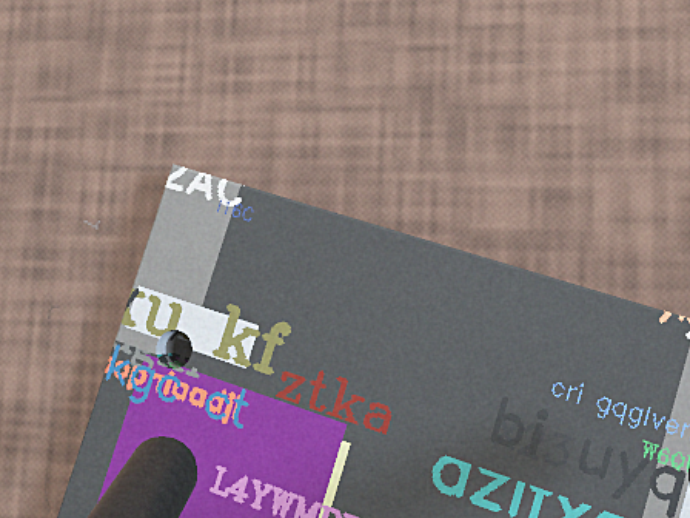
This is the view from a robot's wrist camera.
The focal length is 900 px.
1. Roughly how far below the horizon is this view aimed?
75 degrees
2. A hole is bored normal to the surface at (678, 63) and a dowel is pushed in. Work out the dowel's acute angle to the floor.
90 degrees
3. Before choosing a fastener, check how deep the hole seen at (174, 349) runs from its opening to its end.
7 mm
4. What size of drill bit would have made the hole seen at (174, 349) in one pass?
7 mm
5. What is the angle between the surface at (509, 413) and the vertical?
90 degrees
